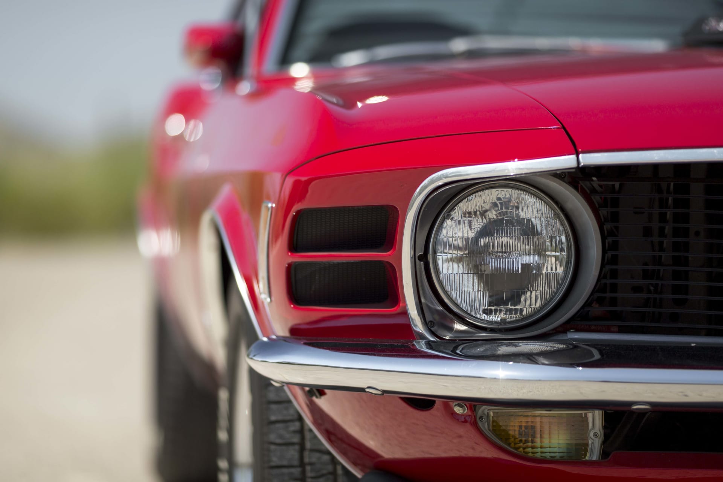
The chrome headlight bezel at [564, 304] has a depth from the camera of 141.7 centimetres.
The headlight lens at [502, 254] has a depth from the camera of 141.2 centimetres.
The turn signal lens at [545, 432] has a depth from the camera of 139.0 centimetres.
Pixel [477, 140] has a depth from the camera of 139.6 centimetres.
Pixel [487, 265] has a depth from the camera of 141.2 centimetres.
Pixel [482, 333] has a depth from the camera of 140.8 centimetres.
